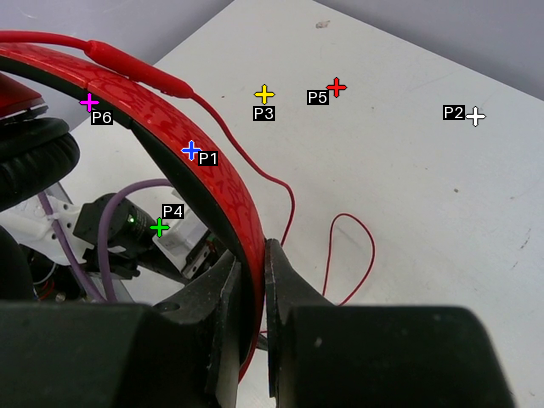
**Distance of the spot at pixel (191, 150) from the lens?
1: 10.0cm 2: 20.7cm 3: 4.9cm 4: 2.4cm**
1

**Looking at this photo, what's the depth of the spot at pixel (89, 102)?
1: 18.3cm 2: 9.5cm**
2

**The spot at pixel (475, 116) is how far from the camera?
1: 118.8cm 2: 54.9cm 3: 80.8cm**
2

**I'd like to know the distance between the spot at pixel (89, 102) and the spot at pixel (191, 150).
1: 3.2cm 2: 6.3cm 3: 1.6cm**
1

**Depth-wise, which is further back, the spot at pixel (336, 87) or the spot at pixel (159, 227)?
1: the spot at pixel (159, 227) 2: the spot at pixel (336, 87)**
2

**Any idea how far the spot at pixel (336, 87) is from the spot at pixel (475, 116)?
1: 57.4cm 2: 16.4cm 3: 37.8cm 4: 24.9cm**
4

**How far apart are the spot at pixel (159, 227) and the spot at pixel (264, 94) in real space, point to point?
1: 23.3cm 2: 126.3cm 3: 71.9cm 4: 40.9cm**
4

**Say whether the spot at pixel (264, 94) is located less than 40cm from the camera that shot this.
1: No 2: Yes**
1

